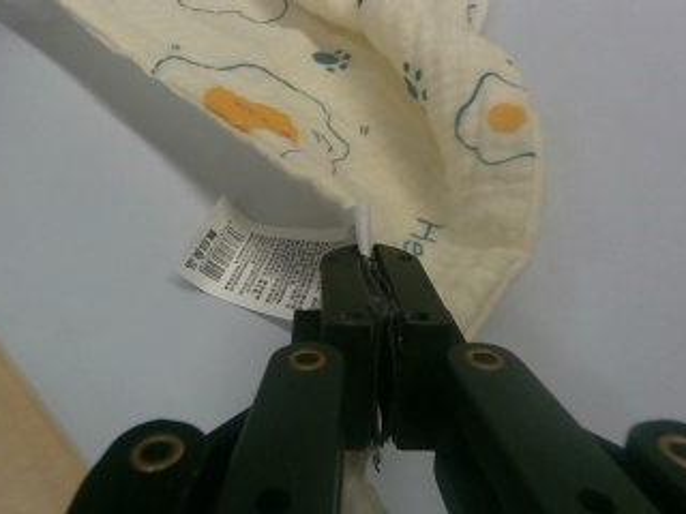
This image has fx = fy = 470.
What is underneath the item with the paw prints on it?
A pale bluish-grey surface
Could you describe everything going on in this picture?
A black gripper with brass-coloured rings at its joints reaches in from the bottom, its closed tips at the tag on a cream cloth. The cloth is printed with blue paw prints, wavy blue outlines and orange-yellow shapes, and its white tag has a barcode and small printed text. It all rests on a pale bluish-grey surface, with a tan area in the lower left corner.
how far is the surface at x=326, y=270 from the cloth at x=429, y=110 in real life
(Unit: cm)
About 8.2 cm
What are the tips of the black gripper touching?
The tag at the cloth's edge
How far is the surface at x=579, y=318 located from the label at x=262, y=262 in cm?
About 9.7 cm
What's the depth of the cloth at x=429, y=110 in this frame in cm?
About 15.3 cm
